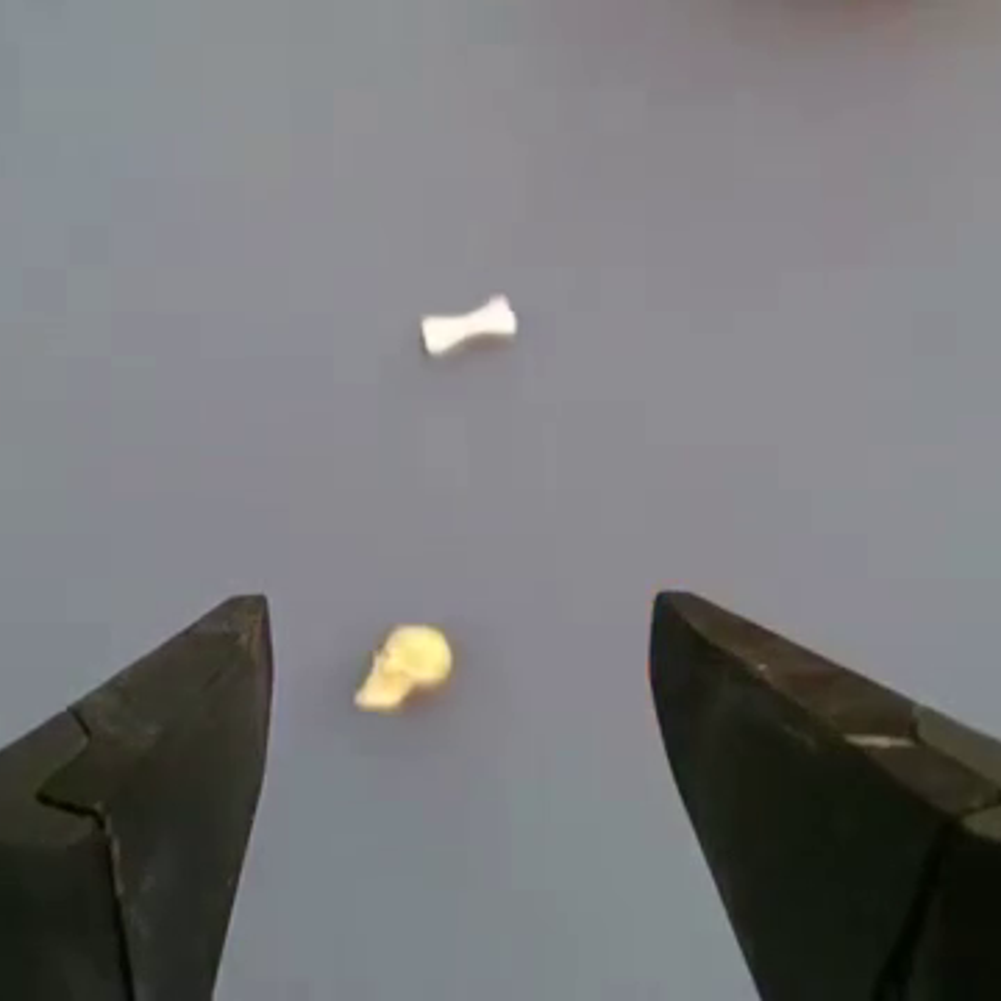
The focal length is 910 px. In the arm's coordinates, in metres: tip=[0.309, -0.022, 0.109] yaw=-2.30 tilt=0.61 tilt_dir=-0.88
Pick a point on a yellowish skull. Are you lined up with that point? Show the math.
Yellowish skull: at (404, 668)
Going straight down, the gripper lands at: (374, 677)
Error right in the image ≈ 0.007 m
Error up in the image ≈ 0.002 m
Image right, in the arm's axes = (cos(yaw), sin(yaw)) = (cos(-2.30), sin(-2.30)) = (-0.666, -0.746)
Image up, in the arm's axes = (-sin(yaw), cos(yaw)) = (0.746, -0.666)
Move = error right × image right + error up × image up = 0.007 × (-0.666, -0.746) + 0.002 × (0.746, -0.666) = (-0.003, -0.007) m
Goal = tip + move = (0.309, -0.022) + (-0.003, -0.007) = (0.306, -0.029) m
Distance to move = √((-0.003)² + (-0.007)²) = 0.008 m
Lined up (within 0.02 m)? 0.008 < 0.02, so yes
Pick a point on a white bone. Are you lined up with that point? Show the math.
White bone: at (468, 332)
Going straight down, the gripper lands at: (374, 677)
Error right in the image ≈ 0.024 m
Error up in the image ≈ 0.089 m
Image right, in the arm's axes = (cos(yaw), sin(yaw)) = (cos(-2.30), sin(-2.30)) = (-0.666, -0.746)
Image up, in the arm's axes = (-sin(yaw), cos(yaw)) = (0.746, -0.666)
Move = error right × image right + error up × image up = 0.024 × (-0.666, -0.746) + 0.089 × (0.746, -0.666) = (0.050, -0.077) m
Goal = tip + move = (0.309, -0.022) + (0.050, -0.077) = (0.359, -0.099) m
Distance to move = √(0.050² + (-0.077)²) = 0.092 m
Lined up (within 0.02 m)? 0.092 ≥ 0.02, so no
